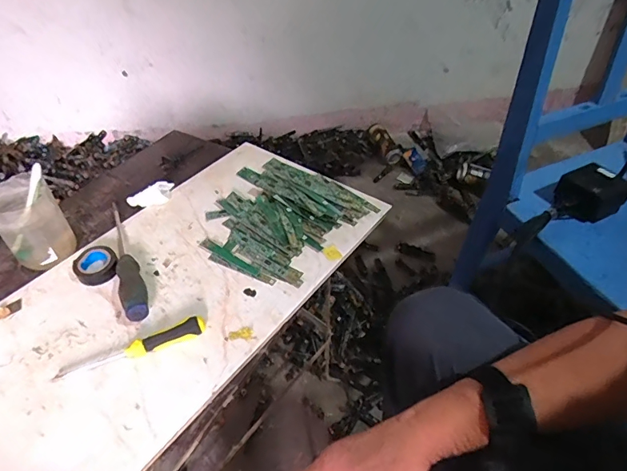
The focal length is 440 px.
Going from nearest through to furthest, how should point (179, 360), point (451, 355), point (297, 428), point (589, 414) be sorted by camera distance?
point (589, 414), point (451, 355), point (179, 360), point (297, 428)

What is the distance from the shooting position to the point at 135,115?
4.381 feet

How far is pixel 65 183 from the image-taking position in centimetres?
127.4

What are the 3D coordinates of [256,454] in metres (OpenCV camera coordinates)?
(-0.106, 0.405, 0.821)

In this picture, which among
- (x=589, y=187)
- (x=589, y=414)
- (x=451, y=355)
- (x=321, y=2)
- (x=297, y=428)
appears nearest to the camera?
(x=589, y=414)

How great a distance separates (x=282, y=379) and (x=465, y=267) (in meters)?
0.459

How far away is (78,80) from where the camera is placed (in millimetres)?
1257

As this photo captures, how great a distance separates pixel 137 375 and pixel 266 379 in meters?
0.505

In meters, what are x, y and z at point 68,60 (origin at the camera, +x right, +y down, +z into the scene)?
(-0.670, -0.478, 1.220)

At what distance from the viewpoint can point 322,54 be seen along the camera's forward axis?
1.283 m

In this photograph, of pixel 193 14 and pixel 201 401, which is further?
pixel 193 14

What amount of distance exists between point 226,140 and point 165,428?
3.530 feet

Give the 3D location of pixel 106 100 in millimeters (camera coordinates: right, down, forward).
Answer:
(-603, -393, 1301)

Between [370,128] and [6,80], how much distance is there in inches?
40.64

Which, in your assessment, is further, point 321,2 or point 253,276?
point 321,2

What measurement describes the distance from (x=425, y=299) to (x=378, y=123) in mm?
977

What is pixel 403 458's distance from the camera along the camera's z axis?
34.7 cm

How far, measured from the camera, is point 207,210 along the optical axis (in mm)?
653

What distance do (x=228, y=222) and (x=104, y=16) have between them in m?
0.884

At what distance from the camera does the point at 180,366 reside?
1.557 feet

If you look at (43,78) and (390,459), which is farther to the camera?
(43,78)

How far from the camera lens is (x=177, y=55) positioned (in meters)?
1.266

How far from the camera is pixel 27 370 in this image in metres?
0.468
